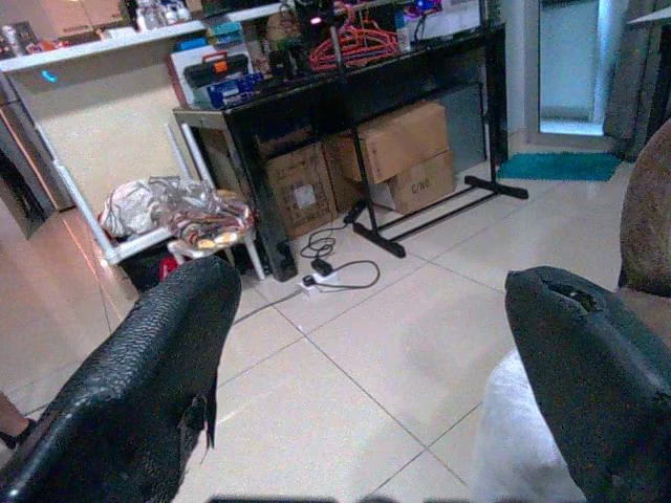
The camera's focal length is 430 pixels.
1. Depth check: which is nearer the camera, pixel [298, 320] or pixel [524, 430]?
Pixel [524, 430] is closer.
2. Depth check: which is nearer the camera, pixel [425, 418] or pixel [344, 279]?
Pixel [425, 418] is closer.
3. Depth check: which is nearer the camera, pixel [505, 476] or pixel [597, 455]?
Pixel [597, 455] is closer.
4. is pixel [310, 354] closer than 80 inches to the camera
Yes
5. What's the as-the-crow-flies distance from pixel [344, 279] to pixel [505, 476] (inches)?
42.6 inches
6. Taking depth into account, what's the distance between pixel [298, 320] and pixel [524, 430] (inches)?
About 38.9 inches, straight-line.
